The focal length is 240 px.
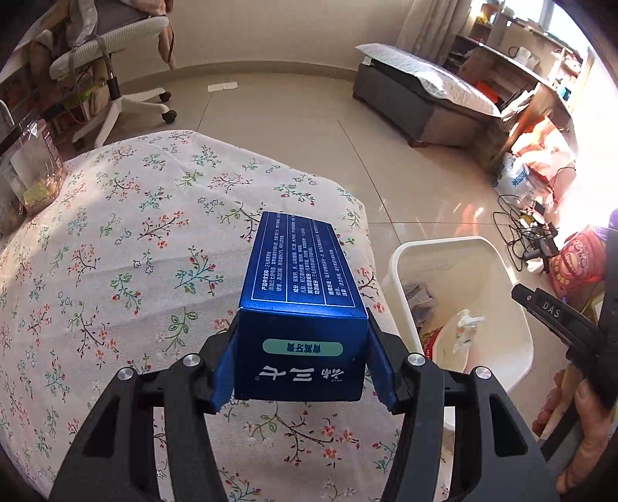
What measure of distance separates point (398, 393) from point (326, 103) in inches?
49.13

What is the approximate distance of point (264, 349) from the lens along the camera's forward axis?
0.292 ft

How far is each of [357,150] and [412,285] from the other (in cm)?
63.0

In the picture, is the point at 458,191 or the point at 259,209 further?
the point at 458,191

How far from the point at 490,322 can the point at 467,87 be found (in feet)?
3.35

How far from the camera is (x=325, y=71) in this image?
1267 millimetres

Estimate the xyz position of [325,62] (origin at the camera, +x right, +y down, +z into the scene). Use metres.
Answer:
(0.142, -1.318, 1.226)

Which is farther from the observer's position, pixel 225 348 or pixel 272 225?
pixel 272 225

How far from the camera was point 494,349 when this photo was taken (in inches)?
10.59

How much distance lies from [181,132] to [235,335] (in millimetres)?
374

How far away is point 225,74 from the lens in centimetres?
115.6

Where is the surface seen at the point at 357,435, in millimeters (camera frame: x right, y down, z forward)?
(40, 137, 141)

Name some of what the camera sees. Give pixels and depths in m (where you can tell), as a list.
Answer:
- blue toothpaste box (301,309): 0.093 m
- grey bench (417,100): 0.756 m
- office chair (113,86)
- wad (466,326)
- bin (502,270): 0.267 m
- floral tablecloth (115,239): 0.202 m

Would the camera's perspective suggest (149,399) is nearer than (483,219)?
Yes

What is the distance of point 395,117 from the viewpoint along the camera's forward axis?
3.013 ft

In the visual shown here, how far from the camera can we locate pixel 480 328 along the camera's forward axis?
30.6 centimetres

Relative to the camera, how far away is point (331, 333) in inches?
3.62

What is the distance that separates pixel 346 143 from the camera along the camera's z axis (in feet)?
2.68
